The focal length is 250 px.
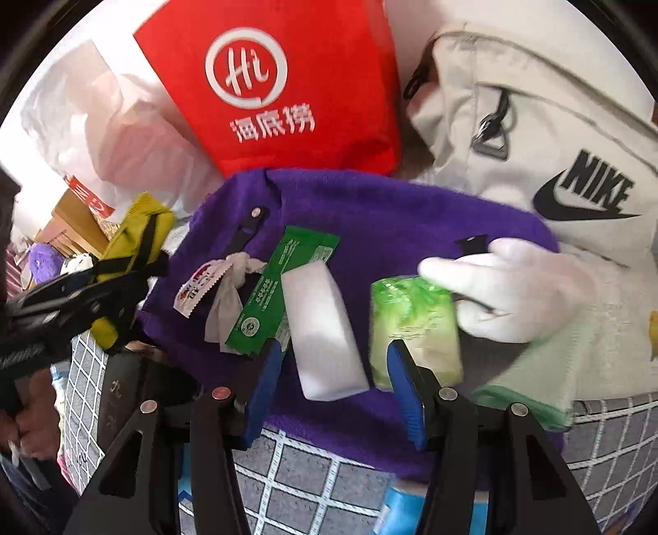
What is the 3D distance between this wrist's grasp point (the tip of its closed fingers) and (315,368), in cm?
1.5

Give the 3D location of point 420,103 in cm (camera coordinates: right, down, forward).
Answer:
(8.2, -16.9, 18.9)

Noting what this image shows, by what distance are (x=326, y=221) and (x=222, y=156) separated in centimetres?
16.4

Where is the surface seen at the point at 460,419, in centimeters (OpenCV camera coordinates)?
(3.8, 4.2, 6.2)

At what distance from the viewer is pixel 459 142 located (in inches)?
6.84

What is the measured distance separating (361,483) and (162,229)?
0.211 metres

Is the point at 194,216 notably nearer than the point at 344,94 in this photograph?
No

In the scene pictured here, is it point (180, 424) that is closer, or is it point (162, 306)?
point (180, 424)

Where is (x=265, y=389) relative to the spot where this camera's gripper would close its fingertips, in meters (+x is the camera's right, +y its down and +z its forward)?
(-0.027, 0.005, -0.043)

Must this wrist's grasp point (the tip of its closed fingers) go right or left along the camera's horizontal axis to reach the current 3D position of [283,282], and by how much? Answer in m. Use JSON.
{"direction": "left", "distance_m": 0.034}

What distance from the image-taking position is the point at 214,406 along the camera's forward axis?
0.218ft

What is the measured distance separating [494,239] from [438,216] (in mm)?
55

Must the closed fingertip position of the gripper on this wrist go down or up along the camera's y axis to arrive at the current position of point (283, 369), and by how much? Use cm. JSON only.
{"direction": "down", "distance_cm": 3.0}

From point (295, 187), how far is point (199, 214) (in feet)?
0.376

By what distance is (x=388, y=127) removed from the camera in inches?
7.65

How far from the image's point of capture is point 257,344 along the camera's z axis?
0.189 meters

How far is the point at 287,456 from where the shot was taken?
15.0 cm

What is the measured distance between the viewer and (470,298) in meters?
0.153

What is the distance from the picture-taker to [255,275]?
223 mm

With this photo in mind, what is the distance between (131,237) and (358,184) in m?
0.194

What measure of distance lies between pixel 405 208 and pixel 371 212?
34 mm

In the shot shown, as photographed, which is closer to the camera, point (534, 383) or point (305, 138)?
point (534, 383)

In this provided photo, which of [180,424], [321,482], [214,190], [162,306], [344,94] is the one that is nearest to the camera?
[180,424]

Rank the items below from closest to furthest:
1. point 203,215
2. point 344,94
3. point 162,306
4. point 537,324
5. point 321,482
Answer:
1. point 537,324
2. point 321,482
3. point 344,94
4. point 162,306
5. point 203,215

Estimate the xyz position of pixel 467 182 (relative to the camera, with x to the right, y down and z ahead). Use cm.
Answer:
(11.6, -8.4, 18.7)

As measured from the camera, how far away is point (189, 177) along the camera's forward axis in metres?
0.282

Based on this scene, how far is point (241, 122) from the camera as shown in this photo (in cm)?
21.1
